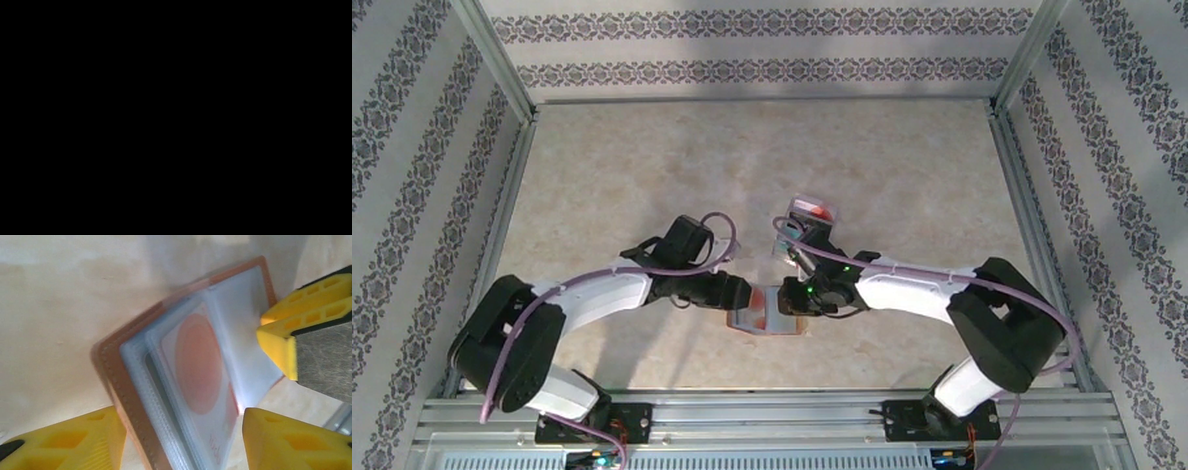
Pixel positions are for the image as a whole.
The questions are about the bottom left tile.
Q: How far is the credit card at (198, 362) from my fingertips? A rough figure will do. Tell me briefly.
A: The credit card at (198, 362) is located 0.04 m from the end effector's fingertips.
